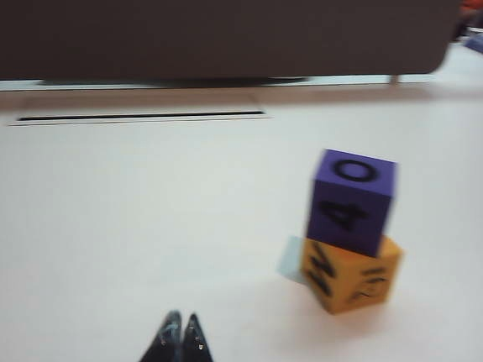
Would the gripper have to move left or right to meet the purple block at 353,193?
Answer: Right.
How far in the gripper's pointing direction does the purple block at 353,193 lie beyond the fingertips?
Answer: Approximately 149 mm.
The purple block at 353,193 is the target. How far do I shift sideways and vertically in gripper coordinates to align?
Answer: Right by 94 mm, down by 52 mm.
